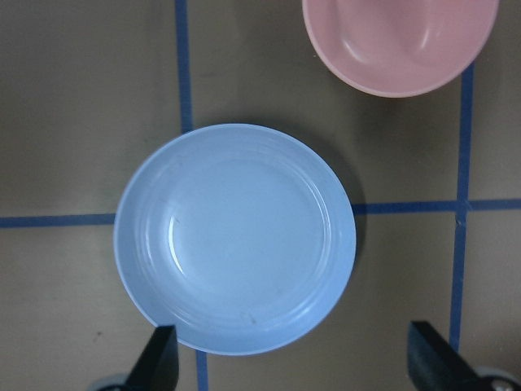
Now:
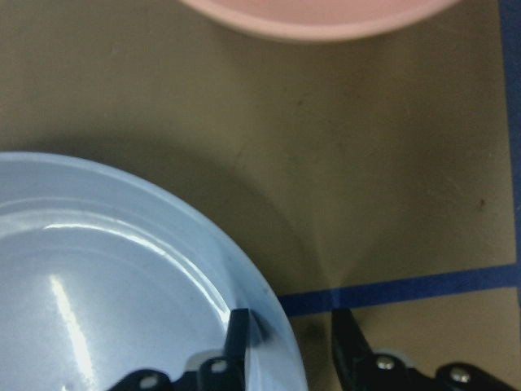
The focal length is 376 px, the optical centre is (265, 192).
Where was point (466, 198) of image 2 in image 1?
[435, 166]
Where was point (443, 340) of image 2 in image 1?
[417, 233]
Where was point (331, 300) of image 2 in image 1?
[367, 208]
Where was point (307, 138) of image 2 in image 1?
[365, 130]
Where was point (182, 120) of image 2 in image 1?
[309, 116]
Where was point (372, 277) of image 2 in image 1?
[387, 199]
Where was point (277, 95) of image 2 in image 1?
[354, 109]
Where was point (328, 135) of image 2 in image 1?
[375, 130]
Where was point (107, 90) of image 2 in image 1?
[276, 99]
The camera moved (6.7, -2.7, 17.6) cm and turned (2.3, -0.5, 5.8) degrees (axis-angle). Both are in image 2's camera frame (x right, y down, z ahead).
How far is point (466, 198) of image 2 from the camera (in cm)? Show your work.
Same point in image 1: (435, 166)
Lens distortion: small
Corrected for the turn = (435, 166) rotated by (-2.3, 0.5, -5.8) degrees = (436, 164)
Parallax in y = 164 - 198 = -34 px
Pixels from centre = 164 - 192 = -28 px
Depth = (focal length * move down - pixels from centre * move ahead) / parallax = (376 * (-2.7) - (-28) * 17.6) / (-34) = (-1015.2 - (-492.8)) / (-34) = -522.4 / (-34) = 15.4 cm
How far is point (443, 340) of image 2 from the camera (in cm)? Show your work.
Same point in image 1: (417, 233)
Lens distortion: small
Corrected for the turn = (417, 233) rotated by (-2.3, 0.5, -5.8) degrees = (426, 233)
Parallax in y = 233 - 340 = -107 px
Pixels from centre = 233 - 192 = 41 px
Depth = (focal length * move down - pixels from centre * move ahead) / parallax = (376 * (-2.7) - 41 * 17.6) / (-107) = (-1015.2 - 721.6) / (-107) = -1736.8 / (-107) = 16.2 cm
